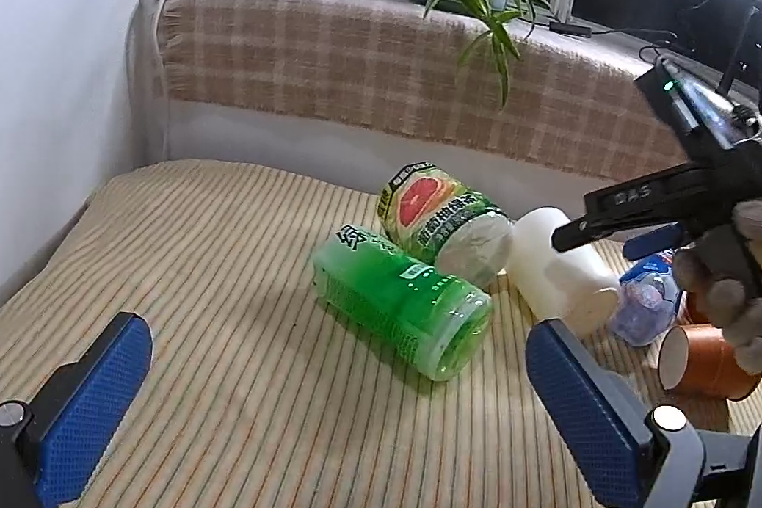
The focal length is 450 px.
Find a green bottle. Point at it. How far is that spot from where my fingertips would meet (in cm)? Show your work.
Where the fingertips would meet: pixel (332, 313), depth ≈ 13.1 cm
Green bottle: pixel (432, 316), depth ≈ 24.8 cm
Ahead = object depth − fingertip depth = 24.8 − 13.1 = 11.7 cm
Right of the fingertips ≈ 5.7 cm
Down from the fingertips ≈ 3.4 cm
Total distance = √(ahead² + right² + down²) = √(11.7² + 5.7² + 3.4²) = 13.5 cm
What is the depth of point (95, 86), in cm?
41.1
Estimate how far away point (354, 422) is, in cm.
24.0
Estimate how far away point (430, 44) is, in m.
0.43
